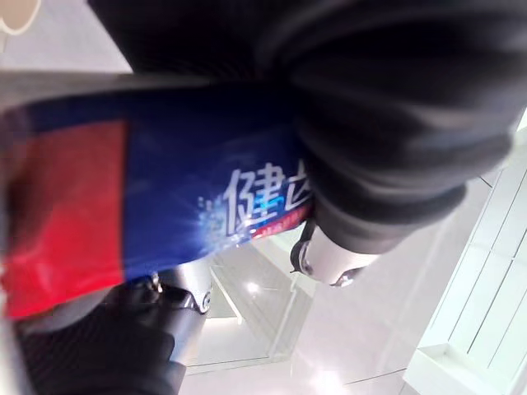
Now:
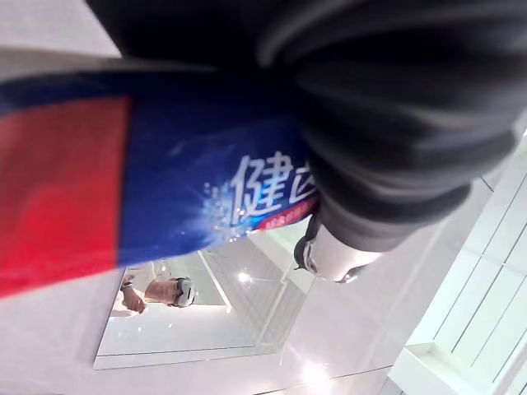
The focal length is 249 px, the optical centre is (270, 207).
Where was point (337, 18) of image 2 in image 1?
on the gripper
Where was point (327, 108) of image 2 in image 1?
on the gripper
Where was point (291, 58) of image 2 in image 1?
on the gripper
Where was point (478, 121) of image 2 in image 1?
on the gripper
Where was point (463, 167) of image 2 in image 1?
on the gripper
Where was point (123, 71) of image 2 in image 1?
on the gripper
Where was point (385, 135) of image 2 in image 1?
on the gripper
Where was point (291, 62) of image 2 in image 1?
on the gripper
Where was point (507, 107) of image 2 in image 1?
on the gripper
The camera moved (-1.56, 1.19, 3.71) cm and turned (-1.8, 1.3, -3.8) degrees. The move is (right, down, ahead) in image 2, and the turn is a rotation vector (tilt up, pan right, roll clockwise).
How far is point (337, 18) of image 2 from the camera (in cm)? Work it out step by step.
Match in image 1: it moves with the camera, so can't triangulate
Depth by eye ≈ 5.6 cm
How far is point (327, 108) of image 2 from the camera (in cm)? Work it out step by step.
Match in image 1: it moves with the camera, so can't triangulate
Depth by eye ≈ 7.7 cm
